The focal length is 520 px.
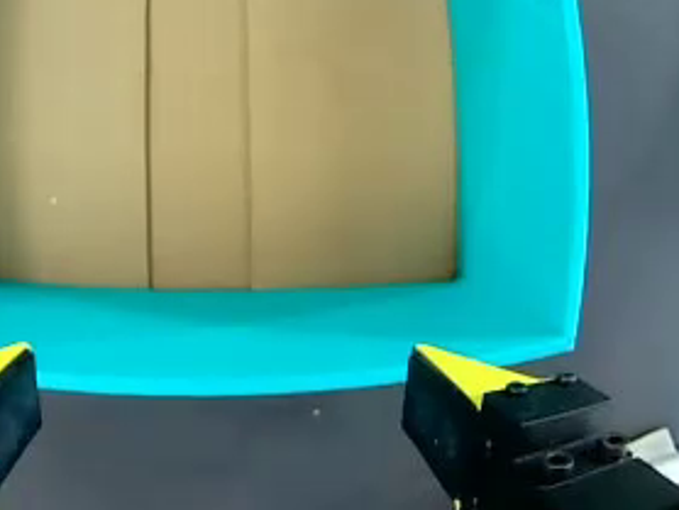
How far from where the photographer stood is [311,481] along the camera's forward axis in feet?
1.269

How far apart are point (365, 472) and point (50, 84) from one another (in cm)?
37.3

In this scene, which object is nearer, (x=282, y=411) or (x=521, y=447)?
(x=521, y=447)

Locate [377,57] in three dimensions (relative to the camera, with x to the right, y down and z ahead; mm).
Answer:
(29, -131, 330)

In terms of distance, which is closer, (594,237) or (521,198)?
(521,198)

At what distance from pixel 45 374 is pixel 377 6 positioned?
0.301m

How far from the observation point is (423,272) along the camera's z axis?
1.199ft

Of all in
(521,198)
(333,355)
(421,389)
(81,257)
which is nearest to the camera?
(421,389)

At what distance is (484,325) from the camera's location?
275 millimetres

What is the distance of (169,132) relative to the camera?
308 mm

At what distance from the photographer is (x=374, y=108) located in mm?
336

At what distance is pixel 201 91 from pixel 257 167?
0.061m

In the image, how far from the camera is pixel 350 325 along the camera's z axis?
0.280 metres

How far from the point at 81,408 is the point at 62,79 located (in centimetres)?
23.7

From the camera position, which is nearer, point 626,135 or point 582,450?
point 582,450

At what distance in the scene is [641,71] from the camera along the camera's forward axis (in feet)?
1.288

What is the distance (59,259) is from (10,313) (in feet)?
0.211

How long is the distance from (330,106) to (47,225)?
0.672ft

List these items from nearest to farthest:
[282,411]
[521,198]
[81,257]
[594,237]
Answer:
[521,198]
[81,257]
[282,411]
[594,237]

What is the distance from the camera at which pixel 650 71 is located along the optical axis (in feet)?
1.298

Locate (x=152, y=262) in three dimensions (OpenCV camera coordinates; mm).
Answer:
(-120, 7, 321)

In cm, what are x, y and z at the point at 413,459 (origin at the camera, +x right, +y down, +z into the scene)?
(6.7, 17.0, 40.4)

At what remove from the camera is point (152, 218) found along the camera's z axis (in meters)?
0.316
